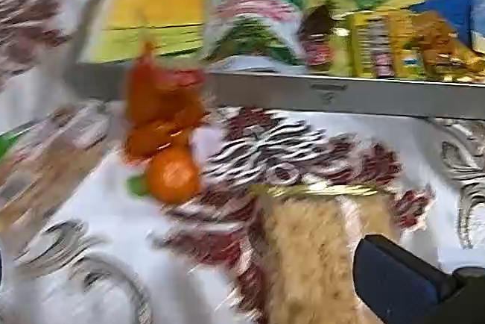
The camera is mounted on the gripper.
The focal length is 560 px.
Input: Would the small orange at (171, 175) go between two walls 0.7 inches apart?
a) Yes b) No
Output: b
